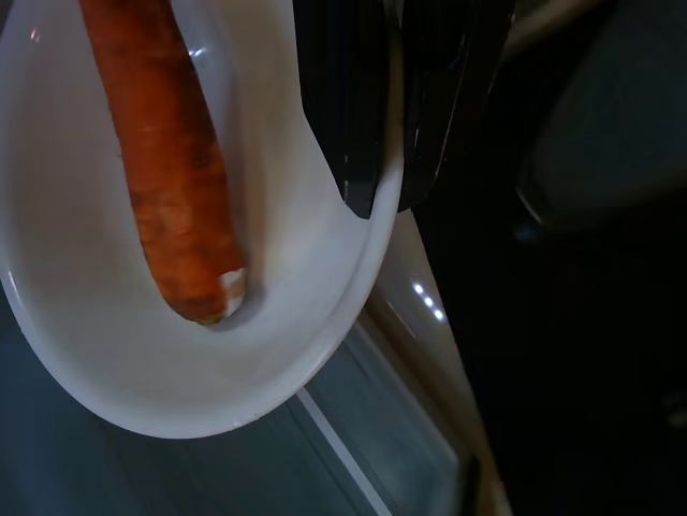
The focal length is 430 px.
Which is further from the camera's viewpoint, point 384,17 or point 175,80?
point 175,80

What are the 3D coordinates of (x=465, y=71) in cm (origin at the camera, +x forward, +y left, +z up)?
(6.3, -1.8, 2.9)

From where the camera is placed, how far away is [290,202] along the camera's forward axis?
141 mm

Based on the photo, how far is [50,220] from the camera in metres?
0.16

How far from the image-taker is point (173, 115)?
12.4 centimetres

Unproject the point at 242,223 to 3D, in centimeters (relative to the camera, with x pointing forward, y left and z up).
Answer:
(15.0, 3.6, 1.5)

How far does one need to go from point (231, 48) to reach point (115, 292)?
9.7cm

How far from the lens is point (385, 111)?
0.239 ft

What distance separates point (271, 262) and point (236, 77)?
0.06 meters

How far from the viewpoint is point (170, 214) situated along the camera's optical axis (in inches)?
5.03

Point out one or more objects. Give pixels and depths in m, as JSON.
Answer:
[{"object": "white plate", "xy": [130, 366], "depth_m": 0.140}, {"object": "carrot", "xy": [165, 160], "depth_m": 0.125}]

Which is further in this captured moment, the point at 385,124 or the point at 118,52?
the point at 118,52

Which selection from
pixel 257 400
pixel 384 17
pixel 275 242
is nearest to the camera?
pixel 384 17

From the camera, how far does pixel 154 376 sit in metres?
0.14

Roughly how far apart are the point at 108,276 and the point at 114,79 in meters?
0.07

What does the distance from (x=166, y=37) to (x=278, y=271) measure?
3.02 inches

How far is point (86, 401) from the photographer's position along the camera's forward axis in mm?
126

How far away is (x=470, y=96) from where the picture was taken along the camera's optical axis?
6.6 cm
